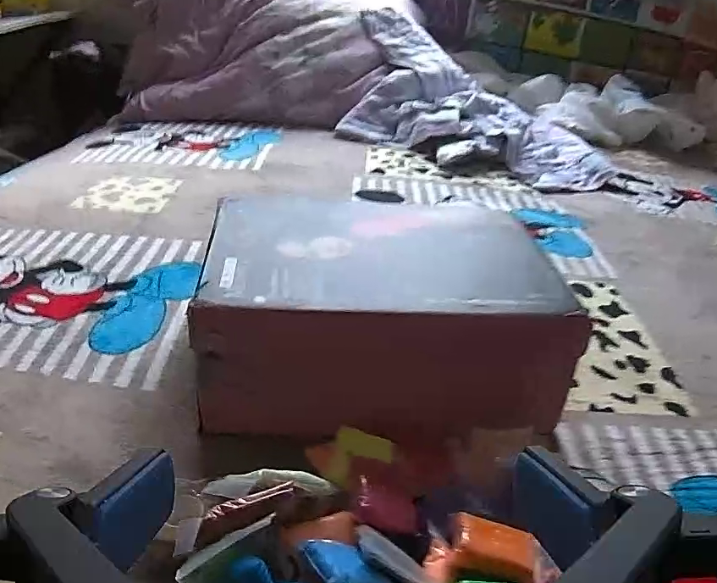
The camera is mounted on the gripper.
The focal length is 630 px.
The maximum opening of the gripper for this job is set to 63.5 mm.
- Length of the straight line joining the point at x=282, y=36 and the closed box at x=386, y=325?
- 103.7 cm
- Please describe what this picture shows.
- A closed cardboard box rests on a bed covering with cartoon prints, with an assortment of colourful items between the gripper's jaws in the foreground and rumpled fabric in the background.
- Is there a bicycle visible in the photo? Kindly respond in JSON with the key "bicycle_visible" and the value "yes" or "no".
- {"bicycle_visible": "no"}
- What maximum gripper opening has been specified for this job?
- 63.5 mm
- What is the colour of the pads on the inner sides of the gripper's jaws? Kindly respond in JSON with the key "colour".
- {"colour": "blue"}
